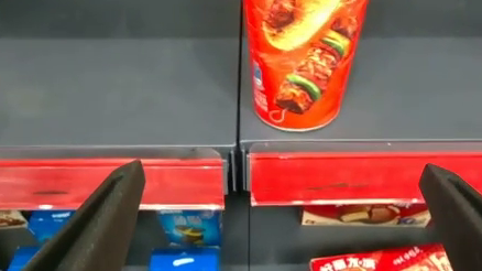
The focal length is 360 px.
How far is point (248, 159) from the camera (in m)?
0.250
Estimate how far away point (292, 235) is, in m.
0.634
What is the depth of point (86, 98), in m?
0.305
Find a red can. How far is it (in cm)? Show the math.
Location: (306, 53)
Opposite edges: (250, 58), (352, 58)
Size in pixels = 352 - 250 = 102 px
Actual size ≈ 6.5 cm
Depth = focal length · actual size / size in pixels = 360 · 6.5 / 102 = 22.9 cm
